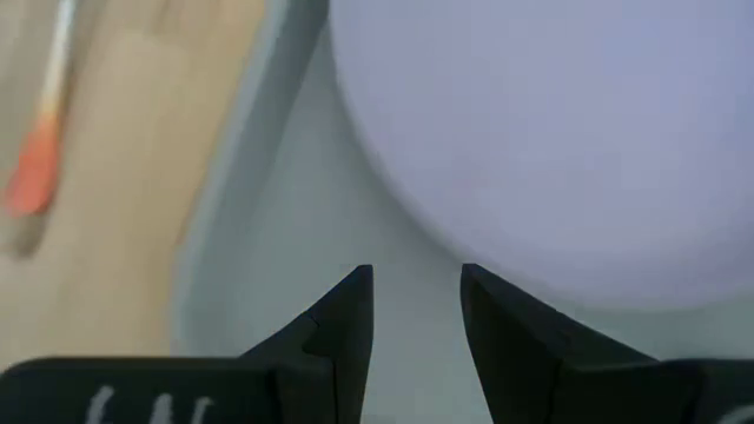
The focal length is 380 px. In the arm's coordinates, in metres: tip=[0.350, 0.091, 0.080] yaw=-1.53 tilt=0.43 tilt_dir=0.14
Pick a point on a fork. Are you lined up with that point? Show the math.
Fork: at (35, 166)
Spot straight below the gripper: (407, 264)
Gap right in the picture ≈ -0.196 m
Gap up in the picture ≈ 0.051 m
Picture right, in the arm's axes = (cos(yaw), sin(yaw)) = (cos(-1.53), sin(-1.53)) = (0.041, -0.999)
Picture up, in the arm's axes = (-sin(yaw), cos(yaw)) = (0.999, 0.041)
Move = gap right × picture right + gap up × picture up = -0.196 × (0.041, -0.999) + 0.051 × (0.999, 0.041) = (0.043, 0.198) m
New position = tip + move = (0.350, 0.091) + (0.043, 0.198) = (0.393, 0.289) m
Distance to move = √(0.043² + 0.198²) = 0.203 m
Lined up (within 0.02 m)? 0.203 ≥ 0.02, so no
